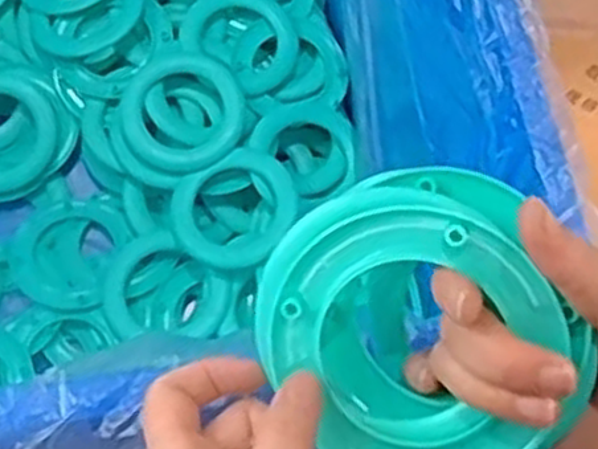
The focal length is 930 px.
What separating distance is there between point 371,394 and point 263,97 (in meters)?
0.489

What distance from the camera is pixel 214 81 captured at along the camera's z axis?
80.4 centimetres

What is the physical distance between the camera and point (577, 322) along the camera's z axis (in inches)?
13.20

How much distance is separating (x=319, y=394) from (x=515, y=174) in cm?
20.2

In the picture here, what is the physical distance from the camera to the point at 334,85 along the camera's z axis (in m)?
0.849

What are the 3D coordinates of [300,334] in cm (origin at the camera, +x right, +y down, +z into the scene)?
(0.1, 4.1, 35.5)

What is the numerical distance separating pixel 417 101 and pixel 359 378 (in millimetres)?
322

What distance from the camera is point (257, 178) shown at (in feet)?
2.585

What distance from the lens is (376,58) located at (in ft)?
2.427

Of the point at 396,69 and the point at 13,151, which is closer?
the point at 396,69

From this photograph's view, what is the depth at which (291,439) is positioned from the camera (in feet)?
1.090

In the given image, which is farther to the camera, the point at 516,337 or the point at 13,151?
the point at 13,151

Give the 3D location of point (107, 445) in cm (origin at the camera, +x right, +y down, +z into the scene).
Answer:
(-8.5, 9.8, 41.7)

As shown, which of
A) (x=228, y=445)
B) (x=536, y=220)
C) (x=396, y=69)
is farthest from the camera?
(x=396, y=69)

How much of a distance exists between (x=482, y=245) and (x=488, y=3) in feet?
0.715

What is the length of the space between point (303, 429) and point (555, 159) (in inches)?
8.52

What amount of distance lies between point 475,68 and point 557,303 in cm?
23.1

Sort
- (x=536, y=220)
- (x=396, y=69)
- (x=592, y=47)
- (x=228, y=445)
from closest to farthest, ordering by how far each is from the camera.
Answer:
(x=536, y=220)
(x=228, y=445)
(x=396, y=69)
(x=592, y=47)

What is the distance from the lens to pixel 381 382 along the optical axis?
37.8 cm

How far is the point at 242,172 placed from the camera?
2.606 feet

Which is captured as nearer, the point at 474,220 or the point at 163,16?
the point at 474,220

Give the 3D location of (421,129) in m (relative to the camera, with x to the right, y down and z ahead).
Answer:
(0.085, -0.066, 0.650)

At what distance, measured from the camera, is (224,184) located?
2.626ft
